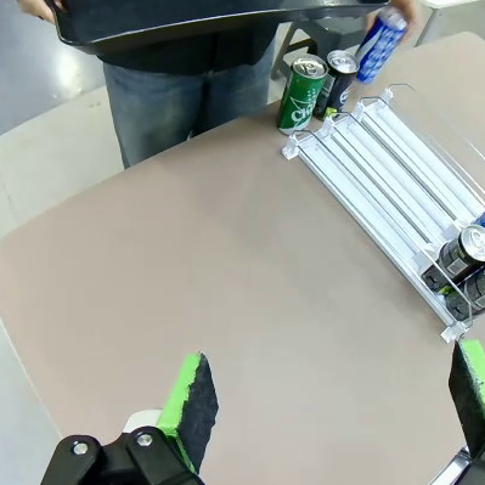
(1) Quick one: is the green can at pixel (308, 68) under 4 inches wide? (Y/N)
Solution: Y
